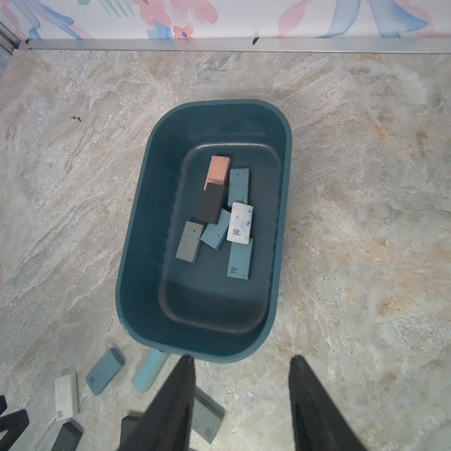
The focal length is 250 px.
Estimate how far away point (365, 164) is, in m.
0.293
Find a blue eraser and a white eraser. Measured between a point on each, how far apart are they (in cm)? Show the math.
Blue eraser: pixel (111, 363), depth ≈ 30.0 cm
White eraser: pixel (241, 215), depth ≈ 29.3 cm
Gap in the image plane ≈ 22.5 cm
Depth gap = 30.0 - 29.3 = 0.7 cm
Total distance = √(gap in the image plane² + depth gap²) = √(22.5² + 0.7²) = 22.5 cm
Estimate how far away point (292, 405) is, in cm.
9.0
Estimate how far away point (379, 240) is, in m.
0.271
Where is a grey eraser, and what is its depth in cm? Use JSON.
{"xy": [188, 246], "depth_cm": 30.7}
